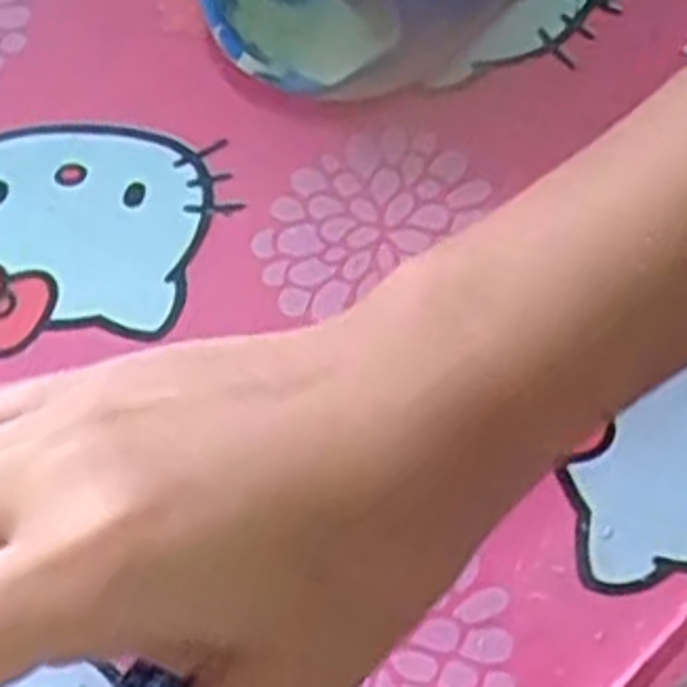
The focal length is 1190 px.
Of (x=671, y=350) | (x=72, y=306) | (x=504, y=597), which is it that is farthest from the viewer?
(x=72, y=306)

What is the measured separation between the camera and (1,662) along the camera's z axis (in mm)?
194

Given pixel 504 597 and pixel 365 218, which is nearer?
pixel 504 597

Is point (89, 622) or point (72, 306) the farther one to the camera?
point (72, 306)

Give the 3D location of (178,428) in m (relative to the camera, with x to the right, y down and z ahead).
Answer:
(-0.029, 0.015, 0.206)

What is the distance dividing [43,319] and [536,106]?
6.10 inches

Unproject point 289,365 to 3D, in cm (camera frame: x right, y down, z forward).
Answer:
(-1.0, 0.4, 22.4)

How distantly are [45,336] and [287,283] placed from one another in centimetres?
6.8

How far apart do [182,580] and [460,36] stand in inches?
8.12

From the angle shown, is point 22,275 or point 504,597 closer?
point 504,597

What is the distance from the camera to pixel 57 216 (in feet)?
1.118

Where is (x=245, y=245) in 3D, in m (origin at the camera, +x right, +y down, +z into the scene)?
(-0.028, -0.028, 0.337)

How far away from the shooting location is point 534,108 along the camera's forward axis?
349 mm

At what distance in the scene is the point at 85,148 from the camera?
0.347 metres

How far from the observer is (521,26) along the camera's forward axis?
35.1cm

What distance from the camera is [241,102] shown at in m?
0.349

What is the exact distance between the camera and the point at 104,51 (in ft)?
1.182

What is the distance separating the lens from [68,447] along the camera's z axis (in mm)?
204

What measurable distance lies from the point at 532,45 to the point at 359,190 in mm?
71

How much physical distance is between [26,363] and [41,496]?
0.131 m

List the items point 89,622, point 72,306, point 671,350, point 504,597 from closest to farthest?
point 89,622, point 671,350, point 504,597, point 72,306

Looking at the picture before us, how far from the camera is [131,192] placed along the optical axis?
13.43 inches
